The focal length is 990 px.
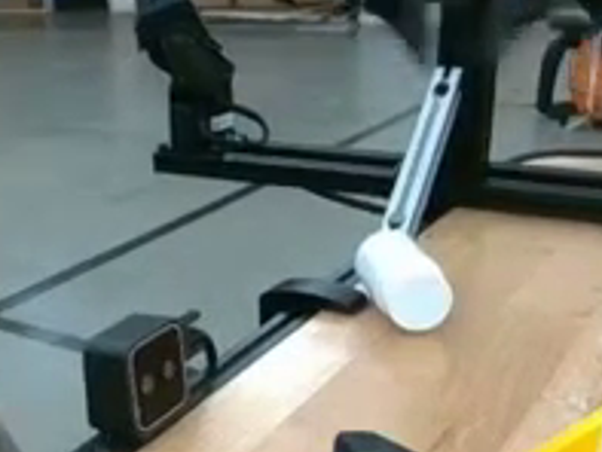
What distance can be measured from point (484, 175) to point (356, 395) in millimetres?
362

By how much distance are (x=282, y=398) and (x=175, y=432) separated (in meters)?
0.064

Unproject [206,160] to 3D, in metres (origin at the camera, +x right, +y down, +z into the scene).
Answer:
(-0.090, -0.060, 0.923)

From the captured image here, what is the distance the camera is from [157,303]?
2802mm

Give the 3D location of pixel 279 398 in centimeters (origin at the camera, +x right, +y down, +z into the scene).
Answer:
(-1.2, 8.8, 51.3)

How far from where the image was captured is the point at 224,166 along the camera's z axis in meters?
0.920

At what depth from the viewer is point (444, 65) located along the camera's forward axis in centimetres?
80.7

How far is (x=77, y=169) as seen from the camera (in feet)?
13.722

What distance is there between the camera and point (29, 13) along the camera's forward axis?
5.747 meters

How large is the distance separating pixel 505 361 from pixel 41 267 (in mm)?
2701

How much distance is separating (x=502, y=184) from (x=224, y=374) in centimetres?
35.8

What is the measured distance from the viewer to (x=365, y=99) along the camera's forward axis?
499.0cm

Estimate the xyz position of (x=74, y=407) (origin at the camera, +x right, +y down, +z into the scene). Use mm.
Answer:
(-516, 417, 2211)

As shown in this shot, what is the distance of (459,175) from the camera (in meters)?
0.816

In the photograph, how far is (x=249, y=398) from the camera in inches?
20.16

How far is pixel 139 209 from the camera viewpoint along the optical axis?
366.2 centimetres
